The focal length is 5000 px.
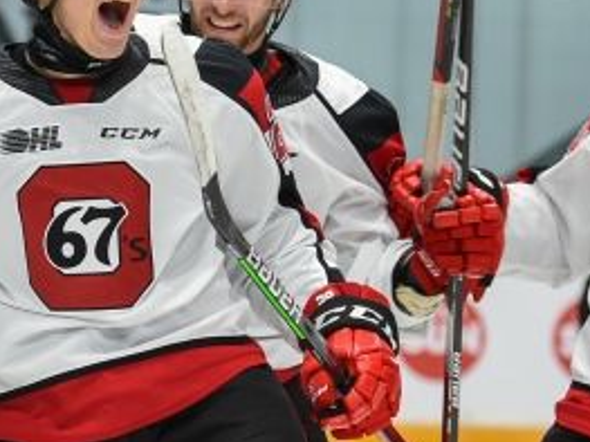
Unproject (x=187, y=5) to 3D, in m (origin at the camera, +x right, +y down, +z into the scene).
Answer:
(-0.16, -0.32, 7.32)

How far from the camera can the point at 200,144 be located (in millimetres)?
5482

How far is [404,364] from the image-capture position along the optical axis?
587 inches

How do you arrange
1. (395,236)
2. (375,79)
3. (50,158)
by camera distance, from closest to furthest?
(50,158) < (395,236) < (375,79)

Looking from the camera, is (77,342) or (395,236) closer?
(77,342)

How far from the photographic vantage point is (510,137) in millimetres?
15179

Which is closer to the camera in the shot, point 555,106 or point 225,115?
point 225,115

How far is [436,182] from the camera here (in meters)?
6.53

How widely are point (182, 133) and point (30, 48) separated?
8.9 inches

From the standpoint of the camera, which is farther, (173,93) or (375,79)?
(375,79)

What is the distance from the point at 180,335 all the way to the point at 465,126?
40.3 inches

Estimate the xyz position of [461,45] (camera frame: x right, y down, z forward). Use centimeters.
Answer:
(21, -22, 629)

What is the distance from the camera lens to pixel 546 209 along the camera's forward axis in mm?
6691

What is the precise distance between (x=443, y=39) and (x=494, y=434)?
28.9ft

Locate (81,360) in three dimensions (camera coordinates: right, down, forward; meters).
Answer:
(-0.23, 0.15, 5.42)

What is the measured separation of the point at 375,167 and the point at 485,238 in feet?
3.06

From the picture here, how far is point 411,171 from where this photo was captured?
22.2 feet

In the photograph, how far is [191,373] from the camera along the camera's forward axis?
18.0 feet

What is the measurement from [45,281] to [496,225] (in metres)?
1.13

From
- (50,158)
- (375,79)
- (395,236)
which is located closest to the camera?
(50,158)

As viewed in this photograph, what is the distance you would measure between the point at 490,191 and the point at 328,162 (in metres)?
0.78

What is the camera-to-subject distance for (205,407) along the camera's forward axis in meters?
5.46

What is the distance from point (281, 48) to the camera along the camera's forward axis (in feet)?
24.4
